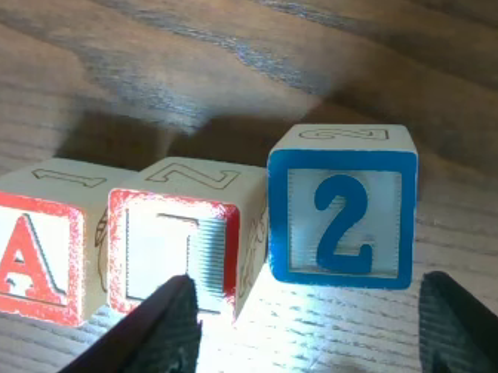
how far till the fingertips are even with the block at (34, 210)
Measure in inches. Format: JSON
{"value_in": 0.7}
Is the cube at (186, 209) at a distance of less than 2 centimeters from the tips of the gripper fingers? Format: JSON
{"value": false}
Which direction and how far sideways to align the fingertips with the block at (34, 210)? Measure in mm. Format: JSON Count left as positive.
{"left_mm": 59}
